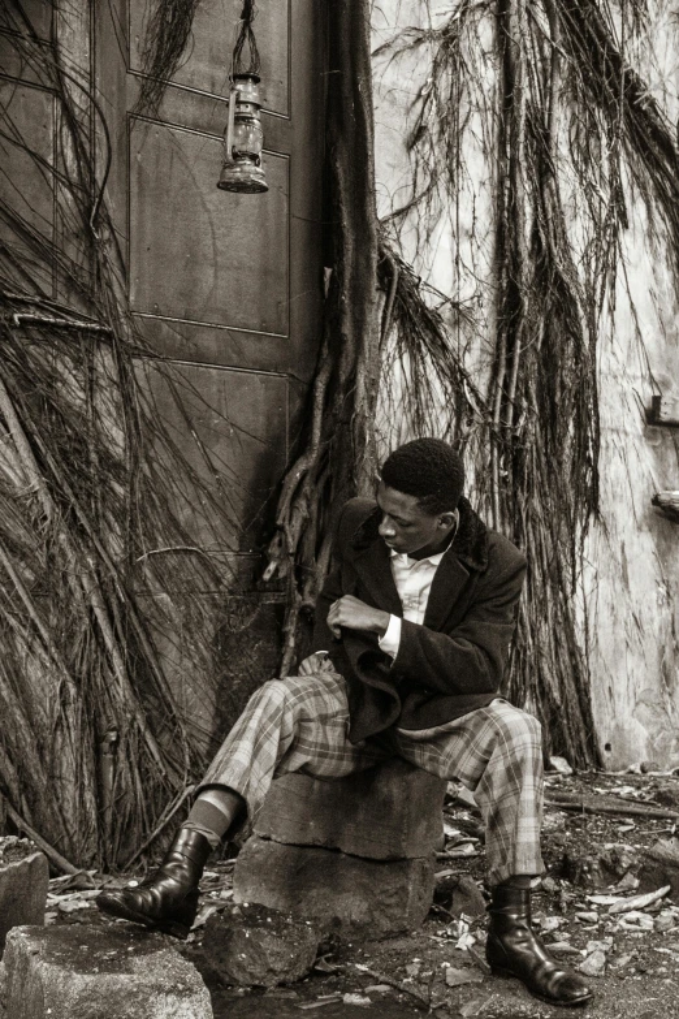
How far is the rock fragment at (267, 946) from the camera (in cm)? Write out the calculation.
Opposite edges: (201, 945), (319, 945)
Actual span ≈ 33.9 cm
Apparent span = 319 - 201 = 118 px
Focal length ≈ 1240 px
Depth = focal length × actual span / apparent span = 1240 × 33.9 / 118 = 356.2 cm
